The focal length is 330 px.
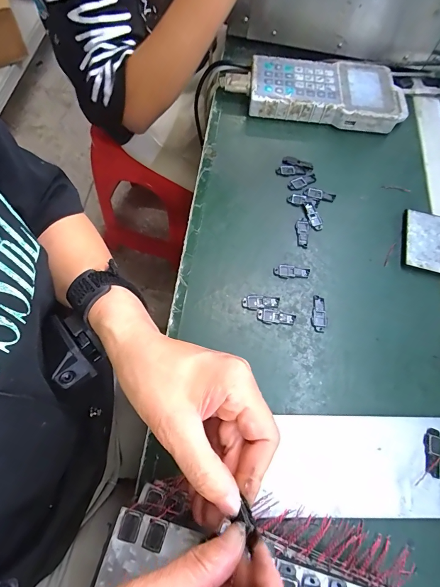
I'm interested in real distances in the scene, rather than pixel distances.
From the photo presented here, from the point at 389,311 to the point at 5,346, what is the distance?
1.161 ft

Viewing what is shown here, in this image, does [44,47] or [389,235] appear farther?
[44,47]

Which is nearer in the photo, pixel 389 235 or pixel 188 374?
pixel 188 374

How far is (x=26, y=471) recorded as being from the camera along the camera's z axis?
233 millimetres

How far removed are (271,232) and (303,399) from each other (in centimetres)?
18.9

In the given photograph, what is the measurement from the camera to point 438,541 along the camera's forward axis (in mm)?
279

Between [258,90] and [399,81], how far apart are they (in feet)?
0.754

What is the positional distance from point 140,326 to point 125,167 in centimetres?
71.6

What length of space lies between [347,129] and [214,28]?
217mm

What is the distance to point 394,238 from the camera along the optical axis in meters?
0.400

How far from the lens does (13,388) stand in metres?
0.208

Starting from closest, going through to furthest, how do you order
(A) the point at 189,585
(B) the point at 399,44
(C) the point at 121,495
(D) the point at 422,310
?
(A) the point at 189,585, (D) the point at 422,310, (C) the point at 121,495, (B) the point at 399,44

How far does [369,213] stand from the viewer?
0.416 meters

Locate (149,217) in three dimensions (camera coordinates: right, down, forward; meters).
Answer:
(-0.259, -0.278, 1.213)

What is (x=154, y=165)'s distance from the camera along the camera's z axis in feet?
2.439

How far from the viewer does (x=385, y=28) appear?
463mm

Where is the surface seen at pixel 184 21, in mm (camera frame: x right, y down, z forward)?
(-46, -353, 429)

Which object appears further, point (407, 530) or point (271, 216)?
point (271, 216)

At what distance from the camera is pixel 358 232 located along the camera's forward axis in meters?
0.403

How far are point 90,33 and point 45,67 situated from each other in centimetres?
121.4

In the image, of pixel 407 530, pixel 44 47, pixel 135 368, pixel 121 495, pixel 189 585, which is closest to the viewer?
pixel 189 585

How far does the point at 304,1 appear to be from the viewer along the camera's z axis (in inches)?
17.67

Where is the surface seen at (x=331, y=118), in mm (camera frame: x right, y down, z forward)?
(151, -239, 451)
